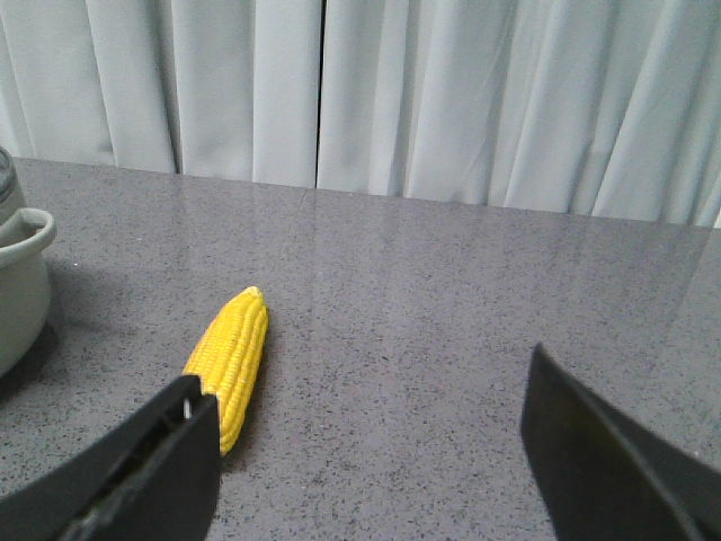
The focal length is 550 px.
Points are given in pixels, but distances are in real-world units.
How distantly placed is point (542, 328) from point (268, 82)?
456 millimetres

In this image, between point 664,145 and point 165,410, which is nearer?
point 165,410

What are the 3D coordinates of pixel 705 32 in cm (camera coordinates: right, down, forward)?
(40.8, -26.4, 65.4)

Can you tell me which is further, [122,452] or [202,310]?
[202,310]

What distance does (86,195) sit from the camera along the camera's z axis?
0.70 meters

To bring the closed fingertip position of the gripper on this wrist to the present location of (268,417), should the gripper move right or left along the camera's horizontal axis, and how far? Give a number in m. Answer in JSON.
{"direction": "left", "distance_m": 0.067}

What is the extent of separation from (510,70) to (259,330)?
0.47m

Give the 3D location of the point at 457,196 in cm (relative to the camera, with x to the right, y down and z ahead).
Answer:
(14.3, -8.6, 78.8)

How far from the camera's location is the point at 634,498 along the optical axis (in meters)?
0.07

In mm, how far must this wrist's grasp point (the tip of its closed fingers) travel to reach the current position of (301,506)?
259

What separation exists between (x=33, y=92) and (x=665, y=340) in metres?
0.82

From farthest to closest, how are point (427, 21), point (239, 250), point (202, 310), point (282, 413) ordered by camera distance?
1. point (427, 21)
2. point (239, 250)
3. point (202, 310)
4. point (282, 413)

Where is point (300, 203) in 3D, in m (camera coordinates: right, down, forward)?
(-0.076, -0.072, 0.740)

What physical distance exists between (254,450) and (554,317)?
0.32 meters

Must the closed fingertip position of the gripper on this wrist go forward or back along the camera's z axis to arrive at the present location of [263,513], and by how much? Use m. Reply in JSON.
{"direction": "forward", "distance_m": 0.220}

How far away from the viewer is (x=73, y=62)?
72.9cm

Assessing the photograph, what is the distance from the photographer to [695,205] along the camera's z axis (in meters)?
0.77

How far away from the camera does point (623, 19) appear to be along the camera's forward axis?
2.166 feet

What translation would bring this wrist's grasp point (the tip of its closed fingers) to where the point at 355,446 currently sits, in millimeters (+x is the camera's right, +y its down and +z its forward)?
(-4, 100, 270)

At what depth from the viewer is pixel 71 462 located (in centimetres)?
8.1

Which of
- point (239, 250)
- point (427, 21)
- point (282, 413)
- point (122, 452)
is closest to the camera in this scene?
point (122, 452)

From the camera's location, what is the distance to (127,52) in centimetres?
71.2

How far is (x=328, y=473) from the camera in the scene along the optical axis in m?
0.36

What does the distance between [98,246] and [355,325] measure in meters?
0.30

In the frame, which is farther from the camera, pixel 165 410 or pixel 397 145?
pixel 397 145

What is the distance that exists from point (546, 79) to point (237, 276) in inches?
17.57

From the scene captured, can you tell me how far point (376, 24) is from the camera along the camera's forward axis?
0.68m
